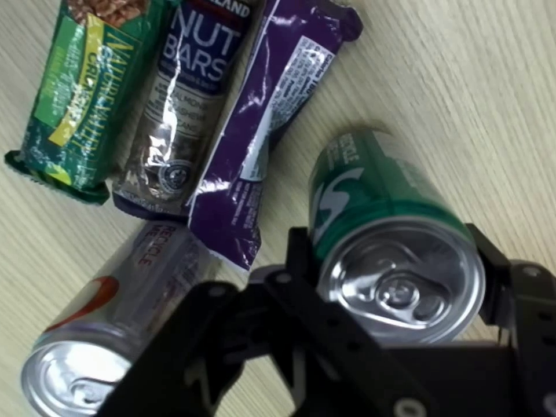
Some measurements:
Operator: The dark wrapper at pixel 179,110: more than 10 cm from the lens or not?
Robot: yes
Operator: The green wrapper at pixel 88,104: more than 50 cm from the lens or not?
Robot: no
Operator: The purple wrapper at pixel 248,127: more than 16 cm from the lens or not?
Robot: yes
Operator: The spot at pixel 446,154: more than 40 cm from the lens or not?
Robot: no
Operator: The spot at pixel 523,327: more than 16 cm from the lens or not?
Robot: no
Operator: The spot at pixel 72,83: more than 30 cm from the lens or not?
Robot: no
